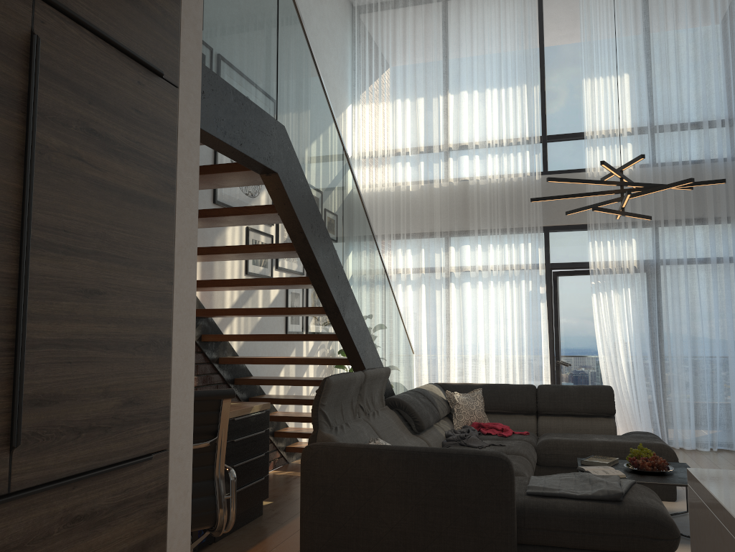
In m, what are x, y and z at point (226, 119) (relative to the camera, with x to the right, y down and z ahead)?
(-0.60, -0.66, 2.69)

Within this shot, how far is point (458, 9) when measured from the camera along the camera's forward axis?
790 cm

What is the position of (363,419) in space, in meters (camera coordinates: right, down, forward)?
(-0.02, 0.89, 3.96)

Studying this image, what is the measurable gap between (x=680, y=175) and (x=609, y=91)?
1.23 metres

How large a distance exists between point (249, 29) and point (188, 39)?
3.14ft

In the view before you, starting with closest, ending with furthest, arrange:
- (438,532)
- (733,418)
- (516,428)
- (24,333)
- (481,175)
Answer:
(24,333) < (438,532) < (516,428) < (733,418) < (481,175)

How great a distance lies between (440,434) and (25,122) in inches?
157

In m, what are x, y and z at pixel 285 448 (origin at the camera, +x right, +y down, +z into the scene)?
(-0.77, 1.62, 6.00)

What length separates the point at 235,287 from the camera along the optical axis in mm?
4089

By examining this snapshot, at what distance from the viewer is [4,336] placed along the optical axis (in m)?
1.39

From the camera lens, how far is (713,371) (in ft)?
21.9

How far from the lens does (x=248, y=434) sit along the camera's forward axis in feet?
13.4

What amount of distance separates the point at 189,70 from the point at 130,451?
48.5 inches

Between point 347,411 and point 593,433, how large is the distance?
8.63 ft

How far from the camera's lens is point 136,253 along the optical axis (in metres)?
1.84

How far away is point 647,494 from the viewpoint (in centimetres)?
318

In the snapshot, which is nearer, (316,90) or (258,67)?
(258,67)

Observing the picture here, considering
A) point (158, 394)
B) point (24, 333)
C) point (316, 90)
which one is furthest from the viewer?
point (316, 90)

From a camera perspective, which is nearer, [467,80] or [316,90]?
[316,90]

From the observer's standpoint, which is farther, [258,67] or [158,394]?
[258,67]

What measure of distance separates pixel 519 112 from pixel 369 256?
147 inches

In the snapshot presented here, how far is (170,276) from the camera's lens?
1997 mm

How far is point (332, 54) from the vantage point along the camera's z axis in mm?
7659
